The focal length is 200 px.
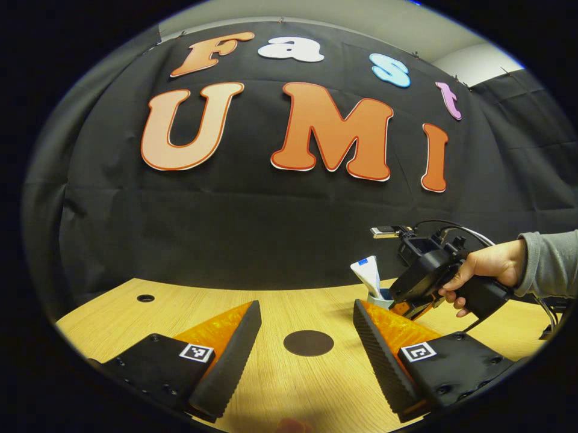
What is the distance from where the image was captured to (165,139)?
426 mm

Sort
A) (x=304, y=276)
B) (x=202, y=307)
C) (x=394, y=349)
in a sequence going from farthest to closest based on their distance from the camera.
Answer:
(x=304, y=276)
(x=202, y=307)
(x=394, y=349)

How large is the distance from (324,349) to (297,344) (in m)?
0.061

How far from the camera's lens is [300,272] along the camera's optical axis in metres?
0.593

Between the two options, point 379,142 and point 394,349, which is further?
point 379,142

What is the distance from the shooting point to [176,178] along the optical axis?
0.457 metres

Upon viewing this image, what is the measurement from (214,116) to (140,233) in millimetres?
451

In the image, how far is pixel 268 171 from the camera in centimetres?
49.5

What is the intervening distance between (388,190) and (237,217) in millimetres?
482

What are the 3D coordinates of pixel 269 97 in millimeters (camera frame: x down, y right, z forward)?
(-385, -64, 451)

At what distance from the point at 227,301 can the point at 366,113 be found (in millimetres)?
786

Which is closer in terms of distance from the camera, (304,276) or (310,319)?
(310,319)

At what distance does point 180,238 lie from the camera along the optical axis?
499mm

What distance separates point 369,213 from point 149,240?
708 millimetres

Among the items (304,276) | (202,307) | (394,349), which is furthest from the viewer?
(304,276)

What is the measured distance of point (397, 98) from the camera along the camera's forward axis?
49.1 cm

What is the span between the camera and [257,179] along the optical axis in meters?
0.496

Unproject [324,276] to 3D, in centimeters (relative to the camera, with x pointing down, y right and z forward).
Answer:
(22.8, 11.6, 60.8)

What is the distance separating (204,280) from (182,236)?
6.90 inches

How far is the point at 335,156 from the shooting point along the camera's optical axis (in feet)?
1.678

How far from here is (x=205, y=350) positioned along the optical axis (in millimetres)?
62

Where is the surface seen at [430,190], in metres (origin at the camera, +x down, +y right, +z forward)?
(-0.120, 0.537, 0.588)

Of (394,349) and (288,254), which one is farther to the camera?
(288,254)
